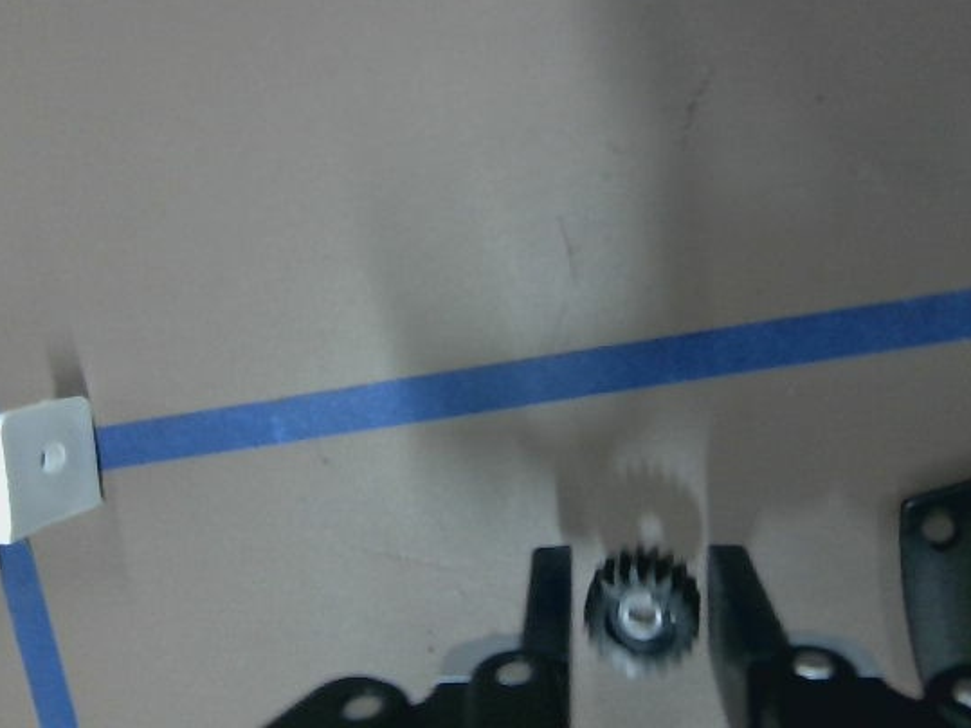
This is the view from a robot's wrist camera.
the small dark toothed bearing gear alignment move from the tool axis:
0.1cm right / 0.1cm down
